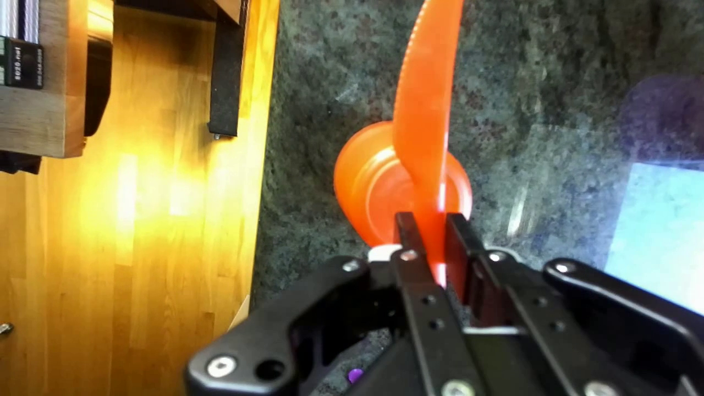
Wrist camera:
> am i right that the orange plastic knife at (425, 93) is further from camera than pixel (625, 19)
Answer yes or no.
no
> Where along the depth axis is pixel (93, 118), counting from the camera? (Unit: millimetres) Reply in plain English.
From the viewpoint of this photo, pixel (93, 118) is 415 millimetres away.
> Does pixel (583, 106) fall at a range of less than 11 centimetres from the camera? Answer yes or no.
no
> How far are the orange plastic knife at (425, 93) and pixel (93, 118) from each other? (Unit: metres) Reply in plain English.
The real-world distance between the orange plastic knife at (425, 93) and pixel (93, 118) is approximately 0.397 metres.
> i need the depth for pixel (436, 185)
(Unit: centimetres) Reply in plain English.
Pixel (436, 185) sits 16.1 centimetres from the camera.
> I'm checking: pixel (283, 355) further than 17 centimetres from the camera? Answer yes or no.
no
